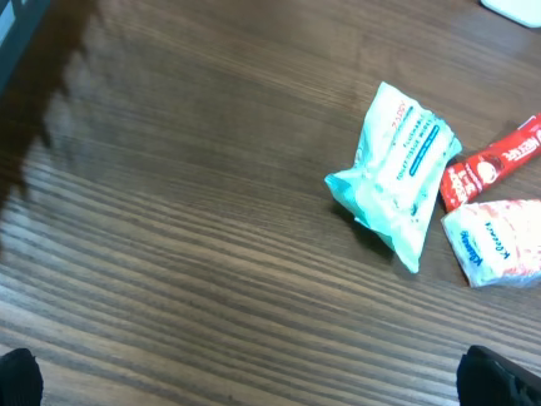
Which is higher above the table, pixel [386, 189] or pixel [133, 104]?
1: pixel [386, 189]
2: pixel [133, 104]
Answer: 1
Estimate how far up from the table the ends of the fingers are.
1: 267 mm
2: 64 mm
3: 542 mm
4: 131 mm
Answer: 4
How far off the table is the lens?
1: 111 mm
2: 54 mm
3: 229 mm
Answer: 3
